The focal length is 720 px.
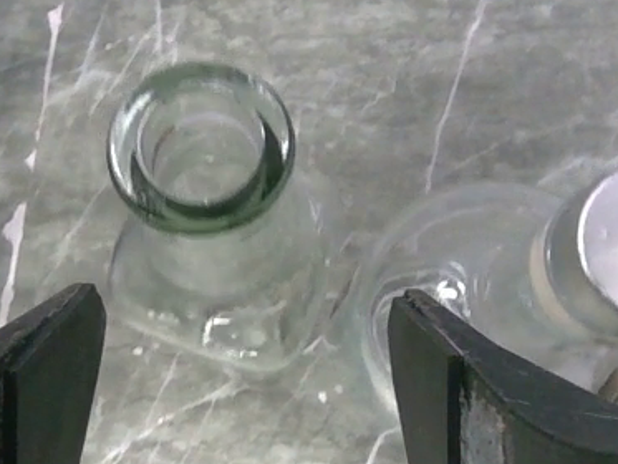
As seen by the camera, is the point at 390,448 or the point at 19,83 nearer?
the point at 390,448

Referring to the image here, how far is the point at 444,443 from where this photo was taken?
10.5 centimetres

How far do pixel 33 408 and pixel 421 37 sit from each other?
1.122ft

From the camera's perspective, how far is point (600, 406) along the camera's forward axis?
8.8 centimetres

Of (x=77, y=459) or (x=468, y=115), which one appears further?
(x=468, y=115)

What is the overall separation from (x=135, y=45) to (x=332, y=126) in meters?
0.119

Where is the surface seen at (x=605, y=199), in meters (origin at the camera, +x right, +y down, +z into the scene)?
(0.056, -0.006, 0.138)

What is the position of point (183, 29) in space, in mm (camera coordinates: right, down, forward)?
(-71, -114, 397)

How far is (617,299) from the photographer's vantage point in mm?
134

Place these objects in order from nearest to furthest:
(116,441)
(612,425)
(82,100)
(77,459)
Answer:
1. (612,425)
2. (77,459)
3. (116,441)
4. (82,100)

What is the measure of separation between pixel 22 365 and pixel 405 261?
0.477ft

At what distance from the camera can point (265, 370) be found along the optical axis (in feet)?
1.164

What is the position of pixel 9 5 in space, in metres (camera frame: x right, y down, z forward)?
(-0.170, -0.128, 0.395)

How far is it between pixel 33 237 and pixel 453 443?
310 millimetres

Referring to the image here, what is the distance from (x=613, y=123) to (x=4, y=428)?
1.232 feet

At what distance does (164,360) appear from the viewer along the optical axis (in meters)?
0.354

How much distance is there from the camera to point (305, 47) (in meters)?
0.398

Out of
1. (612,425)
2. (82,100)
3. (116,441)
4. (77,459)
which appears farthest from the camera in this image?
(82,100)

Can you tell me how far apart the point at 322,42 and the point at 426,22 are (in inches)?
2.38

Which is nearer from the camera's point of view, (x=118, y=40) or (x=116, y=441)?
(x=116, y=441)

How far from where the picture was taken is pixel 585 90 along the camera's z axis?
0.402m

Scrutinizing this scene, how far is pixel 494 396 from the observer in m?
0.087

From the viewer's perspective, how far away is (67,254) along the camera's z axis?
0.364 metres
